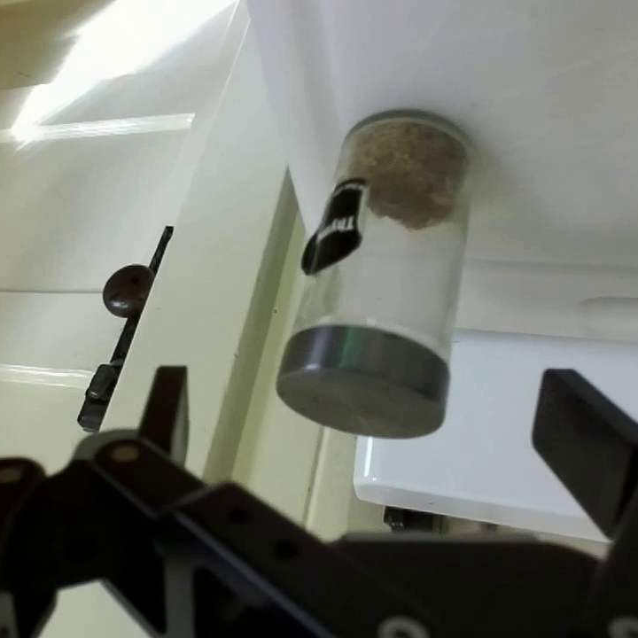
Input: Can u tell how long the jar is
Measure in mm. Reply in plain English.
Output: At its longest, the jar measures roughly 99 mm.
Input: What's the actual width across the jar (mm)? Reply in plain English.
Output: The jar is roughly 46 mm across.
